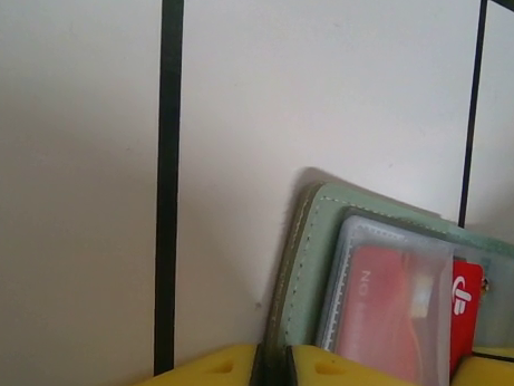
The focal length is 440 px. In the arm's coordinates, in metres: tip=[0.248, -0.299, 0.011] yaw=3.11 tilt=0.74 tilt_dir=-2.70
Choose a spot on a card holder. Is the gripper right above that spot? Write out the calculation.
Card holder: pixel (405, 235)
Spot straight below the gripper: (275, 365)
Gap right in the picture ~ 0.038 m
Gap up in the picture ~ 0.024 m
Picture right, in the arm's axes = (cos(yaw), sin(yaw)) = (cos(3.11), sin(3.11)) = (-1.000, 0.032)
Picture up, in the arm's axes = (-sin(yaw), cos(yaw)) = (-0.032, -1.000)
Move = gap right * picture right + gap up * picture up = 0.038 * (-1.000, 0.032) + 0.024 * (-0.032, -1.000) = (-0.039, -0.023) m
New position = tip + move = (0.248, -0.299) + (-0.039, -0.023) = (0.209, -0.322) m
Distance to move = sqrt((-0.039)**2 + (-0.023)**2) = 0.045 m
Lined up (within 0.02 m)? 0.045 >= 0.02, so no
